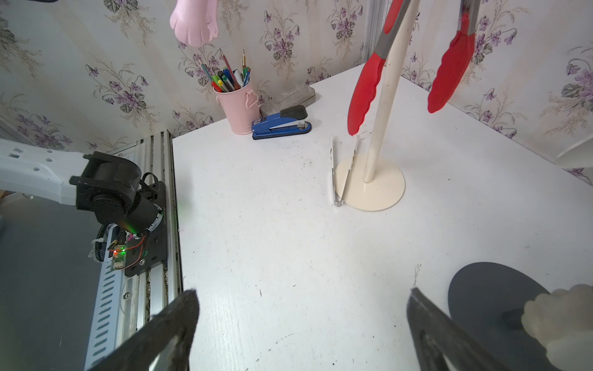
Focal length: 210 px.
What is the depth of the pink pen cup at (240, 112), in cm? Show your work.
Physical span ≈ 10.8 cm
Edge pixels: (235, 90), (245, 134)
Span in the image = √((245 - 235)² + (134 - 90)²) = 45 px
Distance = focal length × physical span / span in the image = 210 × 10.8 / 45 = 50.4 cm
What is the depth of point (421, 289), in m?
0.303
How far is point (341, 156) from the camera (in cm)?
47.8
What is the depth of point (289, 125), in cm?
54.5
